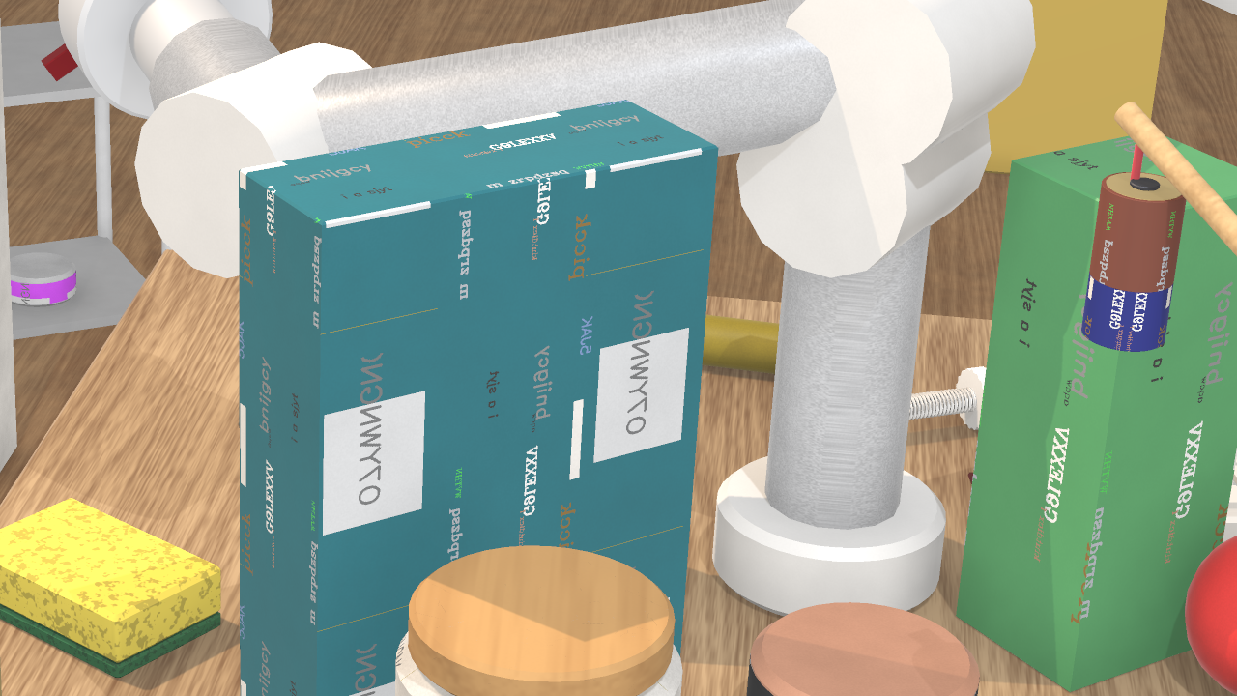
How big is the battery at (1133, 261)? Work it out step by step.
True size ≈ 5.5 cm
Opposite edges: (1121, 350), (1146, 173)
Size in the image = √((1146 - 1121)² + (350 - 173)²) = 179 px
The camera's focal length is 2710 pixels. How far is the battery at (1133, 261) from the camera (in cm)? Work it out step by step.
Distance = focal length × true size / size in the image = 2710 × 5.5 / 179 = 83.3 cm
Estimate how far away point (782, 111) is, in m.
1.01
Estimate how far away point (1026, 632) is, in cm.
106.7
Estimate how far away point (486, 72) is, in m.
1.02
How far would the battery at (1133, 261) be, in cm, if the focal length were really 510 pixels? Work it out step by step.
Distance = focal length × true size / size in the image = 510 × 5.5 / 179 = 15.7 cm
